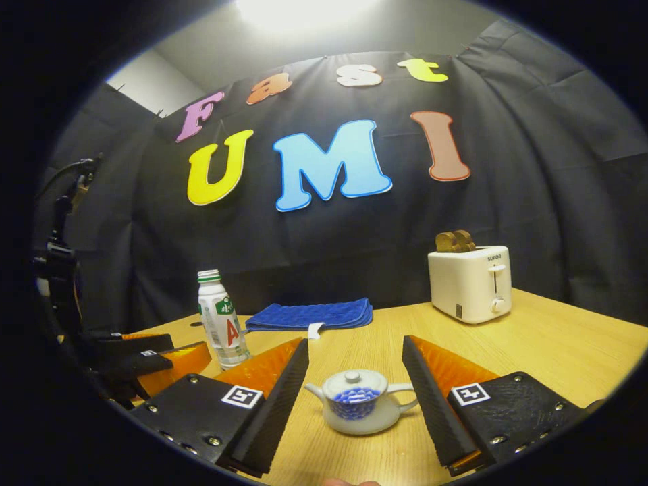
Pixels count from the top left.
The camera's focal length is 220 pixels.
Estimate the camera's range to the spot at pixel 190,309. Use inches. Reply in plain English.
The spot at pixel 190,309 lies at roughly 27.0 inches from the camera.

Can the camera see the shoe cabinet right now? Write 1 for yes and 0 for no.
0

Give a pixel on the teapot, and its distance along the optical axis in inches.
358,401, 4.5 inches

